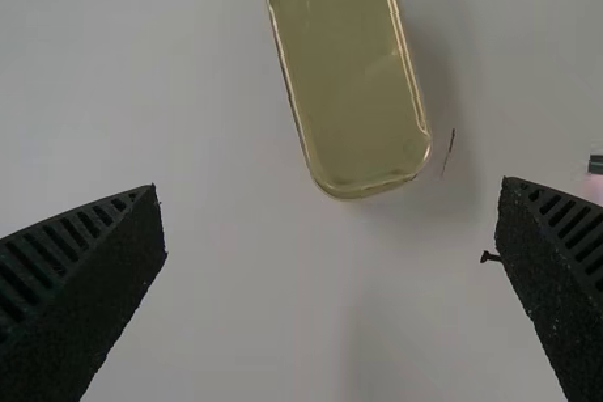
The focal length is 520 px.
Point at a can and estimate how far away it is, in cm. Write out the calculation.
Pixel: (349, 71)
Edges: (287, 86), (410, 56)
Apparent span = sqrt((410 - 287)**2 + (86 - 56)**2) = 127 px
Physical span ~ 5.0 cm
Distance = focal length * physical span / apparent span = 520 * 5.0 / 127 = 20.5 cm
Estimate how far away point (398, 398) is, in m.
0.25
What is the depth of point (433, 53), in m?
0.25
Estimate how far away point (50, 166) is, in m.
0.25
